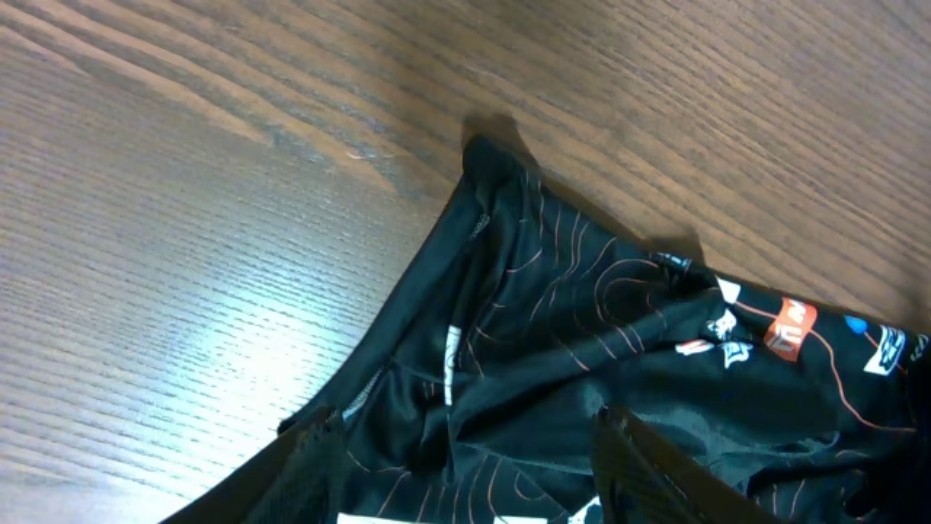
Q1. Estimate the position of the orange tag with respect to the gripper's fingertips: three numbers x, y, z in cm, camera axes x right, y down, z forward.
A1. (19.0, 0.9, 18.4)

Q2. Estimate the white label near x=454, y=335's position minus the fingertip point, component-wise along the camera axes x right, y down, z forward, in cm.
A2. (-0.7, 0.1, 13.4)

